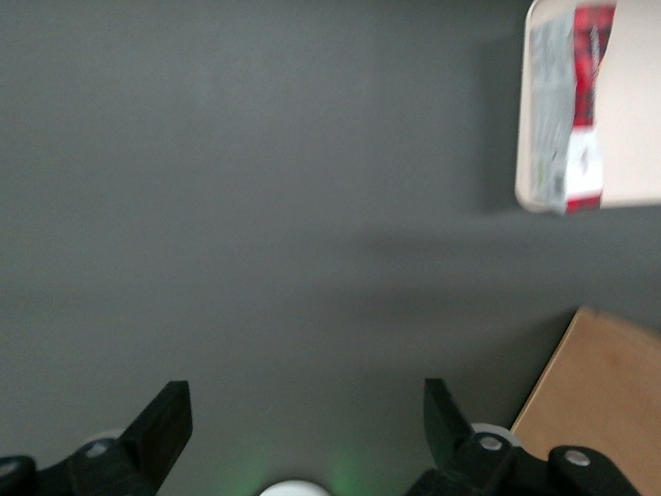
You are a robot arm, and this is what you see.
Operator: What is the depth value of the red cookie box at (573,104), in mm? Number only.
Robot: 456
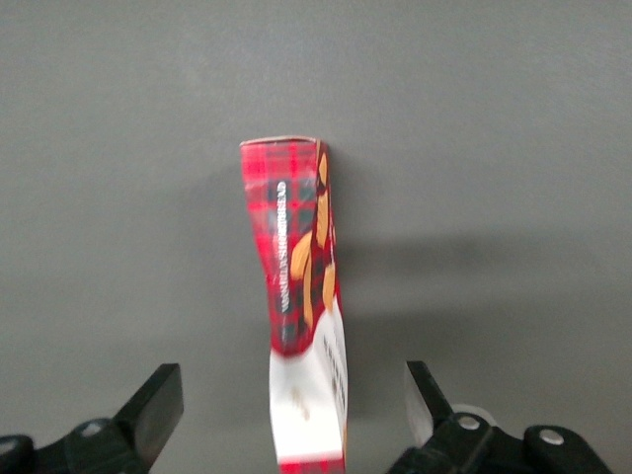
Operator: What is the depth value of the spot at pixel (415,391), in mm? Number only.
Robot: 130
